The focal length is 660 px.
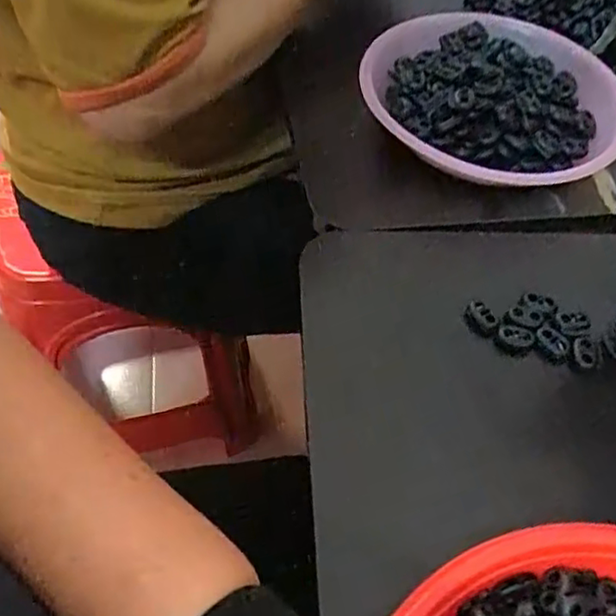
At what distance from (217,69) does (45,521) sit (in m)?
0.366

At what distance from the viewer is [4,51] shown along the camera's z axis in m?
0.456

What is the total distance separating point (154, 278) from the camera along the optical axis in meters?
0.688

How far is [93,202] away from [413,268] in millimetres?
303

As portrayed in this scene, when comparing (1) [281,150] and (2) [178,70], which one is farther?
(1) [281,150]

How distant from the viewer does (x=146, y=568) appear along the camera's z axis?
0.218 metres

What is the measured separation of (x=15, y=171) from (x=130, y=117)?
0.577 ft

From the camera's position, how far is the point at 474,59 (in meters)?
0.491

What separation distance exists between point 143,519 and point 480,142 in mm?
348

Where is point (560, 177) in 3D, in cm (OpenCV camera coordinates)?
(16.2, -8.3, 42.1)

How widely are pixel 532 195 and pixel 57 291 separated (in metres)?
0.518

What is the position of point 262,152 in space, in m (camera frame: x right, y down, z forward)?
(-0.044, -0.150, 0.636)

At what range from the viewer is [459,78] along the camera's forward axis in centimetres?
47.0

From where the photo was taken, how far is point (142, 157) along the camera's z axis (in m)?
0.542

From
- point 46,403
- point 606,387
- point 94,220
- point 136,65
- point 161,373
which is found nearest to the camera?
point 46,403

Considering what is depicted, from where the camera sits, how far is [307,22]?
0.578 meters

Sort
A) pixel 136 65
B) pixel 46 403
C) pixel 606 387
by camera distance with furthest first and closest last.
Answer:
pixel 136 65 → pixel 606 387 → pixel 46 403

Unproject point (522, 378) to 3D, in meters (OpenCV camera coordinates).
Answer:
(0.127, 0.042, 0.390)

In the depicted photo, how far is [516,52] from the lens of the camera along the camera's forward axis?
0.514m

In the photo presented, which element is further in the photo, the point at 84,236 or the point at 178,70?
the point at 84,236

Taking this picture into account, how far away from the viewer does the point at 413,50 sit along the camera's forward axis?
20.23 inches

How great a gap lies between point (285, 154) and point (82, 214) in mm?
196

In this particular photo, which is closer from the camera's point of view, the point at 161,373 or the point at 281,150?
the point at 281,150
